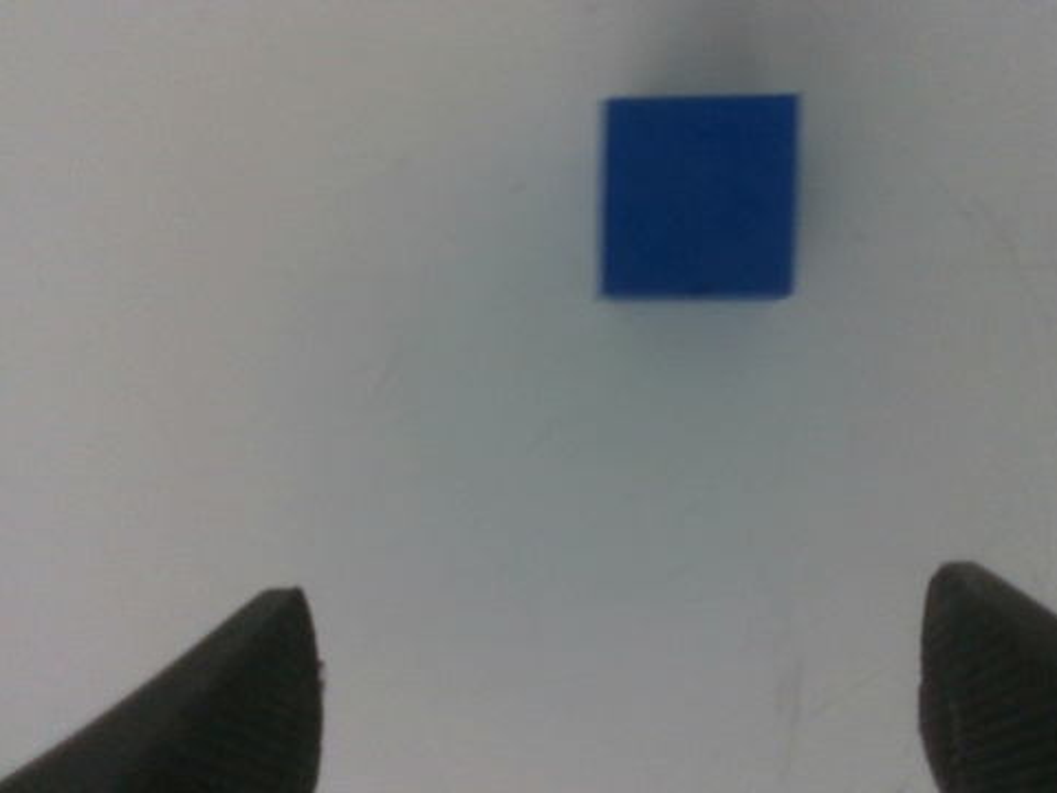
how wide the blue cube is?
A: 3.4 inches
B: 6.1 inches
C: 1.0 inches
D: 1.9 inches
D
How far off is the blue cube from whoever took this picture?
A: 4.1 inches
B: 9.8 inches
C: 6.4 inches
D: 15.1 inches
B
